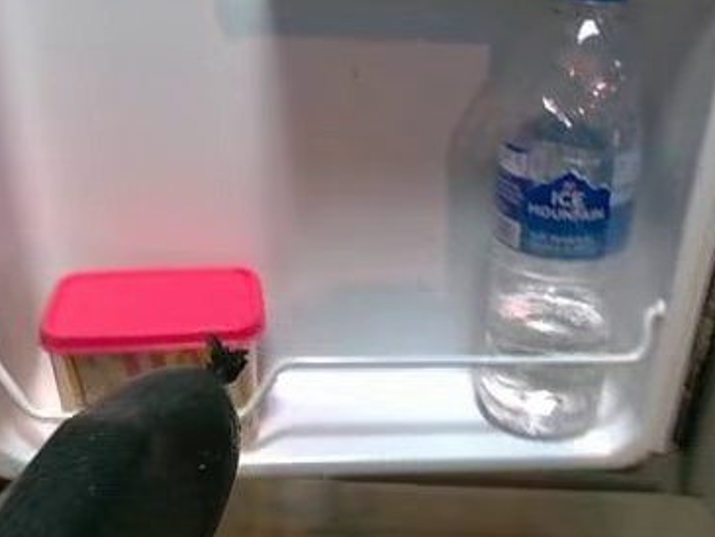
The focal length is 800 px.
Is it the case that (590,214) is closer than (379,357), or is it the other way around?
(590,214)

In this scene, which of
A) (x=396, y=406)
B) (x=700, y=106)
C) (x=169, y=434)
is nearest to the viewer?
(x=169, y=434)

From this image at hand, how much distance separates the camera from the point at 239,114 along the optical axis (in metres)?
0.347

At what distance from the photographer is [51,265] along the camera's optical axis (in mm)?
363

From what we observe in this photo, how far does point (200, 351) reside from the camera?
33.0 cm

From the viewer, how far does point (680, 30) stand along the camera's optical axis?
30.3 centimetres

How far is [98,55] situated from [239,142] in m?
0.064

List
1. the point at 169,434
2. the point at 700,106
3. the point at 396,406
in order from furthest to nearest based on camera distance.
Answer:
the point at 396,406
the point at 700,106
the point at 169,434

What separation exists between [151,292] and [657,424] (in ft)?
0.774

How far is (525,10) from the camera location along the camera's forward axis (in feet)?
1.066

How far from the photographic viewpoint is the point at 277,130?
35.0 centimetres

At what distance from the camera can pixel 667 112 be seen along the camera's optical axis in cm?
31.4

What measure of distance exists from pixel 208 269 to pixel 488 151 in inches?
5.34

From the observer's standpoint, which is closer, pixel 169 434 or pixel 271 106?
pixel 169 434

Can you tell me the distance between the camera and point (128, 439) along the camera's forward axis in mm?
74

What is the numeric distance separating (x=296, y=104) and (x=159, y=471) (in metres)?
0.284

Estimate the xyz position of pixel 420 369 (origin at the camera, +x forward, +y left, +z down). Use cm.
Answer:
(38.2, -3.1, 5.0)

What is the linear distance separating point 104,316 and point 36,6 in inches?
4.81

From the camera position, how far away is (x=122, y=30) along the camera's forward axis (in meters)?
0.332

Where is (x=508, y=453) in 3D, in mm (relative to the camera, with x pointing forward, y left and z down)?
(358, -70, 86)

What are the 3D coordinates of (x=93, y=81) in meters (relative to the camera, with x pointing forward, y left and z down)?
(0.337, 0.106, -0.075)

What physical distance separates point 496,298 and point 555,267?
0.041 metres
